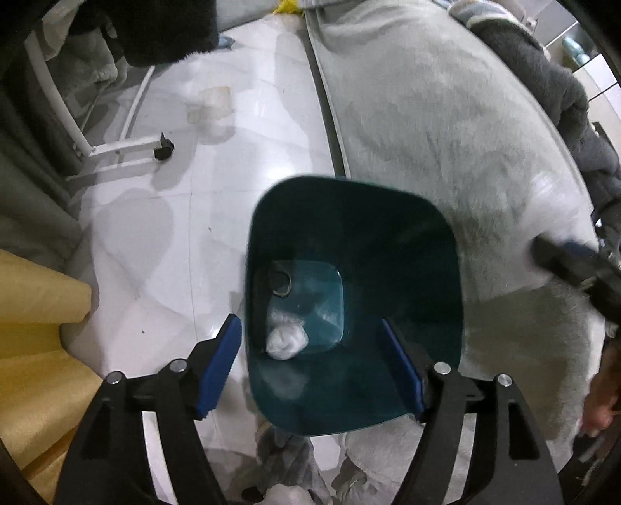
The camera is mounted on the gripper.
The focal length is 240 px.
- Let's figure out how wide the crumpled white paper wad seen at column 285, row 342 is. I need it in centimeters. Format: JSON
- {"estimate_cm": 7.9}
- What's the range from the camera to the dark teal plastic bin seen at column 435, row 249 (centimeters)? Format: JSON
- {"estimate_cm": 25.6}
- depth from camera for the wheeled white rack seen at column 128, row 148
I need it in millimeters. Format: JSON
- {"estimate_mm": 364}
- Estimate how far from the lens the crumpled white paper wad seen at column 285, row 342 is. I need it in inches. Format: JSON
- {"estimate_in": 15.8}
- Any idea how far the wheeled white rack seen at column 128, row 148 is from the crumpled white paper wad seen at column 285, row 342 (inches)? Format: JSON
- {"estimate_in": 20.4}
